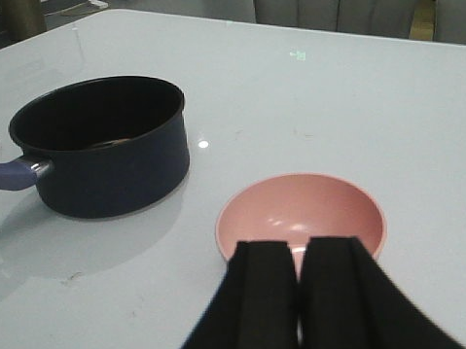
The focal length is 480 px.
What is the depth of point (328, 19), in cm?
145.6
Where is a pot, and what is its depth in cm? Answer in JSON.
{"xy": [120, 155], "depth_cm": 44.1}
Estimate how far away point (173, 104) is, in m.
0.55
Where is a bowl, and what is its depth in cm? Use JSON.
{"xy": [293, 208], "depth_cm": 43.8}
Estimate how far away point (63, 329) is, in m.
0.37
